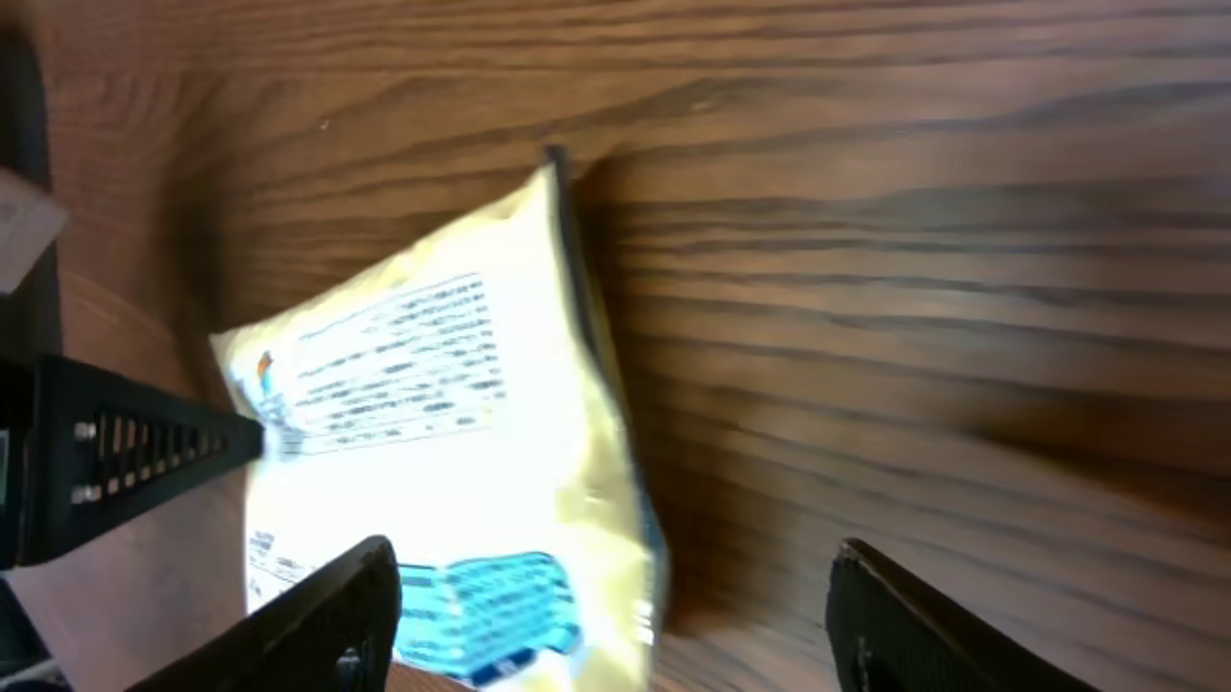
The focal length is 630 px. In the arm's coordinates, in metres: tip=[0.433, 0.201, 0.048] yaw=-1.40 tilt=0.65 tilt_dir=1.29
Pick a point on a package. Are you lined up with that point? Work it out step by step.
Package: at (429, 383)
Where the gripper would land if it went straight down: (750, 466)
Gap right in the picture ≈ -0.087 m
Gap up in the picture ≈ 0.010 m
Picture right, in the arm's axes = (cos(yaw), sin(yaw)) = (cos(-1.40), sin(-1.40)) = (0.170, -0.985)
Picture up, in the arm's axes = (-sin(yaw), cos(yaw)) = (0.985, 0.170)
Move = gap right × picture right + gap up × picture up = -0.087 × (0.170, -0.985) + 0.010 × (0.985, 0.170) = (-0.005, 0.087) m
New position = tip + move = (0.433, 0.201) + (-0.005, 0.087) = (0.428, 0.288) m
Length of the move = √((-0.005)² + 0.087²) = 0.087 m
Lined up (within 0.02 m)? 0.087 ≥ 0.02, so no
